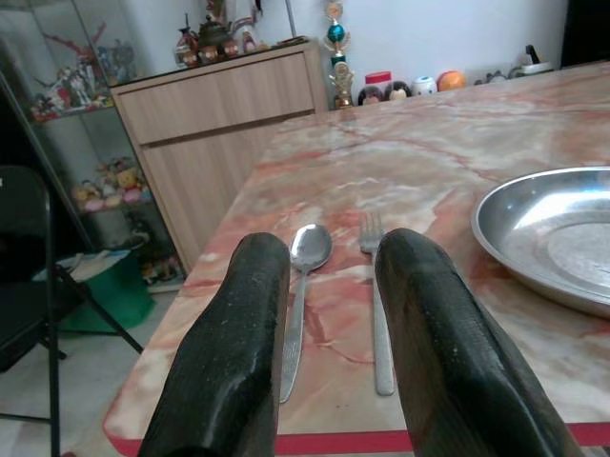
Operator: Quick one: depth of pixel (523, 260)? Report lengths in meters.
Robot: Roughly 0.285 m.
Operator: what's the real distance pixel (168, 168) to pixel (508, 124)
Report lengths in meters.
Robot: Roughly 0.955 m.
Operator: Depth estimate for pixel (508, 124), please. Report lengths in meters.
Robot: Pixel (508, 124) sits about 0.609 m away.
Operator: How much deeper does pixel (317, 376) sit in the image than pixel (396, 341)? Report lengths in meters.
Robot: I'd say 0.146 m.
Operator: Depth of pixel (168, 168) from the viewer? Report lengths in meters.
Robot: That's 1.193 m.
